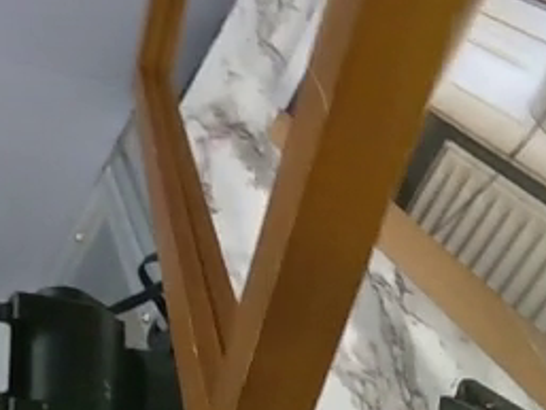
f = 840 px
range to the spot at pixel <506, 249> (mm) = 346
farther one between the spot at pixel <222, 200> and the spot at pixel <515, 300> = spot at pixel <222, 200>
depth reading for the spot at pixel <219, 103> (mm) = 579
